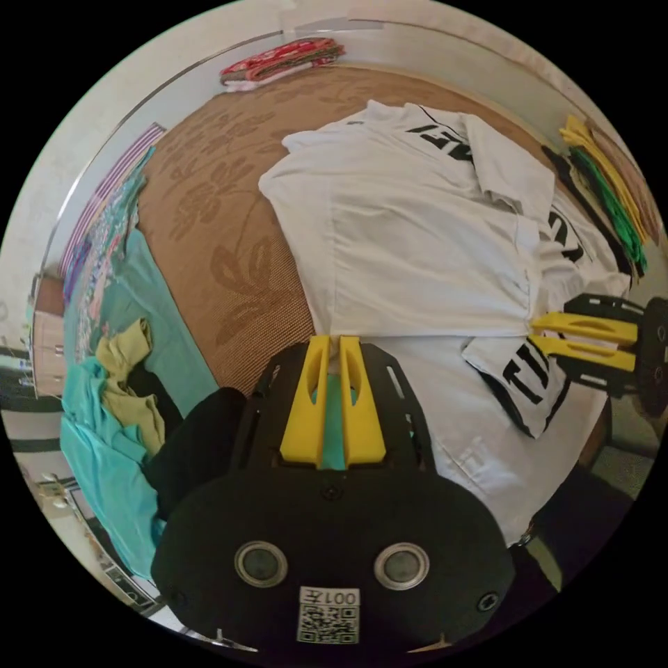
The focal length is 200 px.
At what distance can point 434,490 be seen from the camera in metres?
0.045

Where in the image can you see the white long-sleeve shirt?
(417,257)

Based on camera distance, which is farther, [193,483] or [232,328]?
[232,328]

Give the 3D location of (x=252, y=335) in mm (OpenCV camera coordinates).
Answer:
(-104, -7, 222)

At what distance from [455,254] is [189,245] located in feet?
1.371

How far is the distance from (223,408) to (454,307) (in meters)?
0.249

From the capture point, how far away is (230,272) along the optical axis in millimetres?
243

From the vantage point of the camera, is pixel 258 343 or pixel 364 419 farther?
pixel 258 343

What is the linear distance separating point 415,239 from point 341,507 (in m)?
0.244

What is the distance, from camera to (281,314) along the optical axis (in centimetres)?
22.3

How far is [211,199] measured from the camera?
27.9cm

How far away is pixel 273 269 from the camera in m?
0.234

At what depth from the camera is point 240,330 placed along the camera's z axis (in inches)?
8.89

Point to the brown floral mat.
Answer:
(229, 229)

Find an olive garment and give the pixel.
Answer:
(132,408)

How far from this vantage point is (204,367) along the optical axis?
0.226m

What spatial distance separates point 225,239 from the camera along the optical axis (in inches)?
10.06

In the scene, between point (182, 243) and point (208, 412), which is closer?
point (208, 412)

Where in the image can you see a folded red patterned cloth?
(282, 61)

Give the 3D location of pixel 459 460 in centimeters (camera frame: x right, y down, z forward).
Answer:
(13.0, 12.9, 16.1)

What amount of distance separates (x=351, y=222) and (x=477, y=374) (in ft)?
0.738
